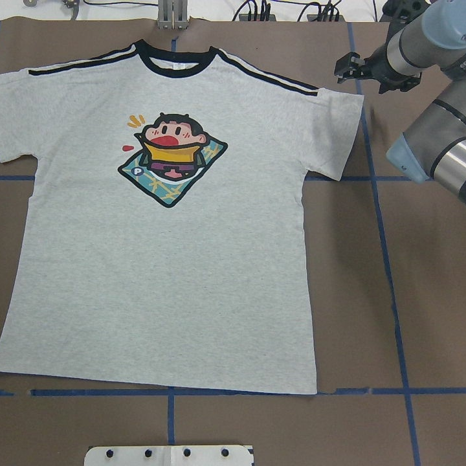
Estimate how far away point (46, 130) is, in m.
0.931
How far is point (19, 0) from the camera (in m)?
1.198
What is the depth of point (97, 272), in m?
0.826
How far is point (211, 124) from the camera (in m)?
0.939
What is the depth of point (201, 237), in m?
0.854
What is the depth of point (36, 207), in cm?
86.9
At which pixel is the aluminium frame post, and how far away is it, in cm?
(172, 13), 99.0 cm
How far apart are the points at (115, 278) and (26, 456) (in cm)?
31.7
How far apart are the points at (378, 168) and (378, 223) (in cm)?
12.1
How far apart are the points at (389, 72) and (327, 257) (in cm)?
33.8
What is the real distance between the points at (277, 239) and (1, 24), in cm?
78.2
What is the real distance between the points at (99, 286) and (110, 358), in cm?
12.9
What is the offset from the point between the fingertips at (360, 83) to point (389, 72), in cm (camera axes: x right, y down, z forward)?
-1.2, 3.2, -15.6
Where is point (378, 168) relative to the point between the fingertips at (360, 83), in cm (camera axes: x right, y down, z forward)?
3.1, 17.5, -1.3
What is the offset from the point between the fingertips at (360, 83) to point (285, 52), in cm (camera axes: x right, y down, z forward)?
-13.2, -10.2, 9.4
